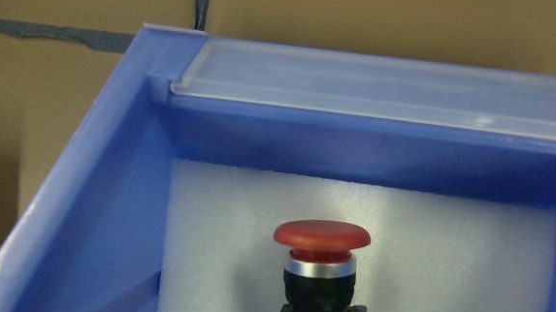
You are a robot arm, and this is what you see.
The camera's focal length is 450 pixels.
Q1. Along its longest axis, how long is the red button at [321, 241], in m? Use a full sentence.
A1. The maximum extent of the red button at [321, 241] is roughly 0.037 metres.

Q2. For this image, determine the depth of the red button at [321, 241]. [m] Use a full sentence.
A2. The range from the camera to the red button at [321, 241] is 0.170 metres.

